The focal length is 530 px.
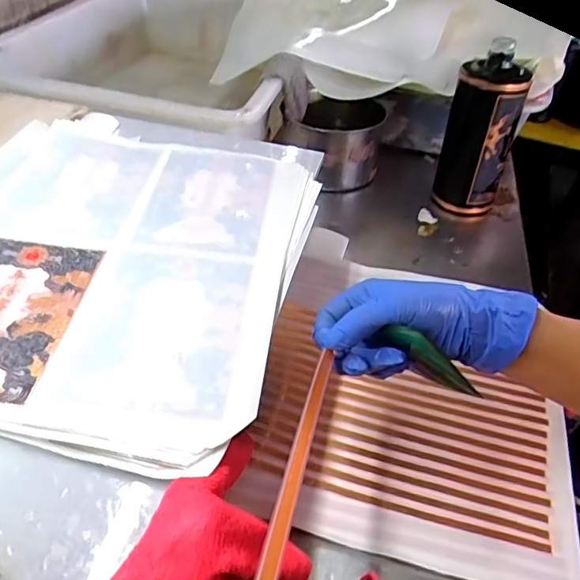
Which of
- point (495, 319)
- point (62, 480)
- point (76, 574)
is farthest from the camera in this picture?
point (495, 319)

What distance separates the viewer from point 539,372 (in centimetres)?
37.0

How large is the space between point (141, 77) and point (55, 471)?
2.592 feet

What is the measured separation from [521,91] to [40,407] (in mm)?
569

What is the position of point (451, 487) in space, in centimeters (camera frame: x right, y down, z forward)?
(12.2, 15.0, 39.9)

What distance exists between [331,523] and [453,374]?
0.136 m

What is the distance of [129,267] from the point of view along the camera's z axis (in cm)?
37.6

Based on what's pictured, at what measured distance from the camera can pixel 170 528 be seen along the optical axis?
0.754ft

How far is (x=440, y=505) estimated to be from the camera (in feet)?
1.276

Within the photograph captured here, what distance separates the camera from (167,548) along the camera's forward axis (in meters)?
0.223

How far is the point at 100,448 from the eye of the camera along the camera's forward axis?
274 millimetres

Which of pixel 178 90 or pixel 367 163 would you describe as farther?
pixel 178 90

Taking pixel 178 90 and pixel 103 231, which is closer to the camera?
pixel 103 231

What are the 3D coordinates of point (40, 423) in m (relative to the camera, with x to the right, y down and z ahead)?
(-0.132, 0.071, 0.280)

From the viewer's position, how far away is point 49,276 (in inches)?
14.18

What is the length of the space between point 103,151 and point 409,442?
0.373 metres

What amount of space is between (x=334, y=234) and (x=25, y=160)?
32.9 centimetres

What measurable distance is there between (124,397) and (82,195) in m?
0.209

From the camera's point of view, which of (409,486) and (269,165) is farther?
(269,165)

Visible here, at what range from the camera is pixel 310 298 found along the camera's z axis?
0.544m

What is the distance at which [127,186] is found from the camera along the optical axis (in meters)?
0.440

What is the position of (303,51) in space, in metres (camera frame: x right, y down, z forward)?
(0.019, -0.329, 0.729)

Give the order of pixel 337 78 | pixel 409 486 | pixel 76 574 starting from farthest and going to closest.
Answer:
pixel 337 78 → pixel 409 486 → pixel 76 574
